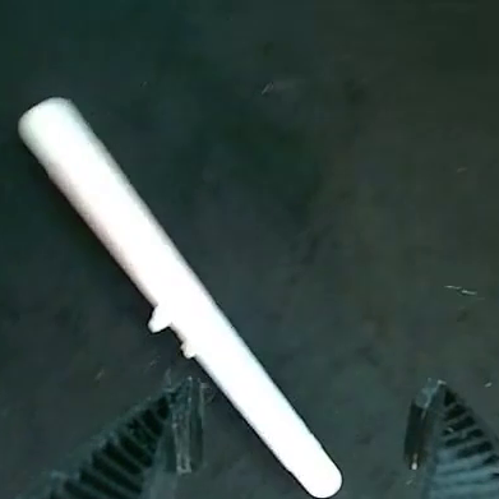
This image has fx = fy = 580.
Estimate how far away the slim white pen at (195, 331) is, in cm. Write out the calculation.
Physical size ≈ 15.3 cm
Endpoints: (32, 107), (315, 496)
Apparent size = √((315 - 32)² + (496 - 107)²) = 481 px
Depth = focal length · physical size / apparent size = 580 · 15.3 / 481 = 18.4 cm
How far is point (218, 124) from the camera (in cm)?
18.9
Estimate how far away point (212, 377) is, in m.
0.189
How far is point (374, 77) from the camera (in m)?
0.207
